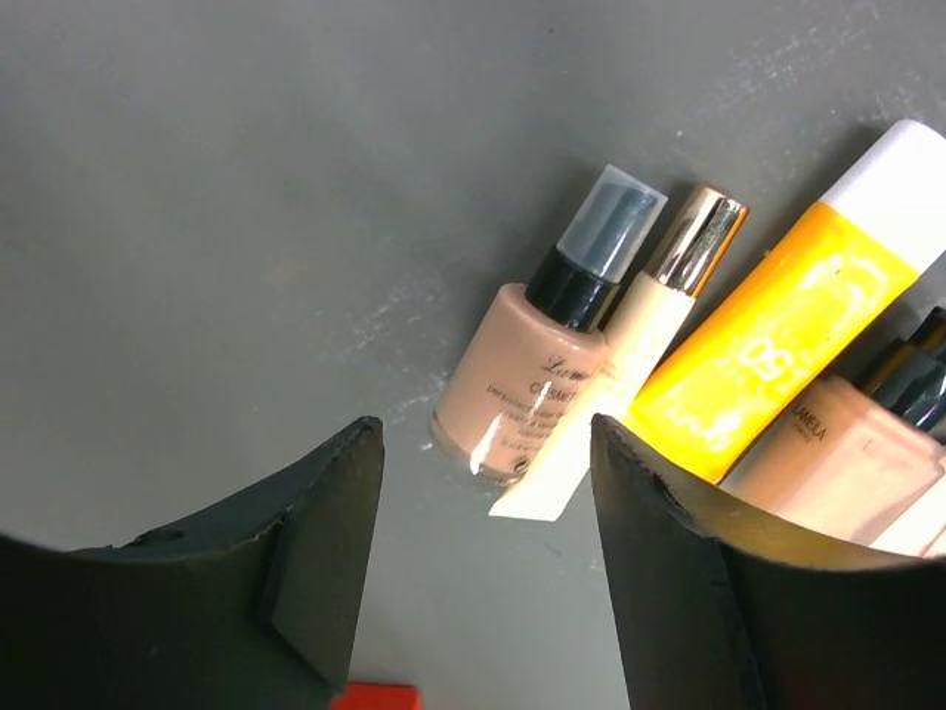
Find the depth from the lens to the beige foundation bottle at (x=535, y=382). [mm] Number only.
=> 168
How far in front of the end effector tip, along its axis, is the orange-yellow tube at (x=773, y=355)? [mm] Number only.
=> 28
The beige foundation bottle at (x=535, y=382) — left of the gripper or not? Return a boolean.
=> false
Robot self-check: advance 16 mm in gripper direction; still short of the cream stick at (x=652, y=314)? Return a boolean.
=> true
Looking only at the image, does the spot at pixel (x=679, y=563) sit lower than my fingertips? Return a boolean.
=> true
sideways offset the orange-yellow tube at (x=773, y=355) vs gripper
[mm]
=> right by 85
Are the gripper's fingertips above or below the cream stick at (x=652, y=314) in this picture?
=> below
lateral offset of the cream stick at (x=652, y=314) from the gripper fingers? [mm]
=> right by 49
